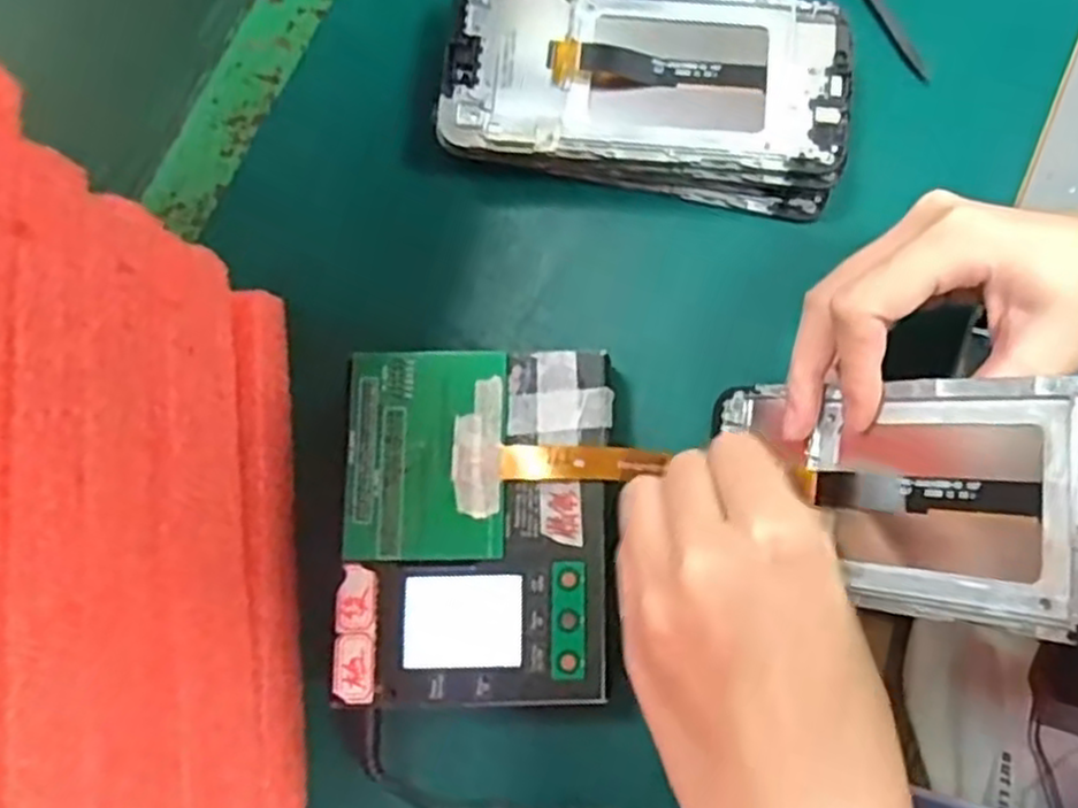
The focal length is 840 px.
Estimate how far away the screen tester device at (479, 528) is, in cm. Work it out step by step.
Edge pixels: (497, 350), (497, 706)
Physical span: about 12.9 cm
Span in pixels = 706 - 350 = 356 px
Distance = focal length * physical span / span in pixels = 840 * 12.9 / 356 = 30.4 cm
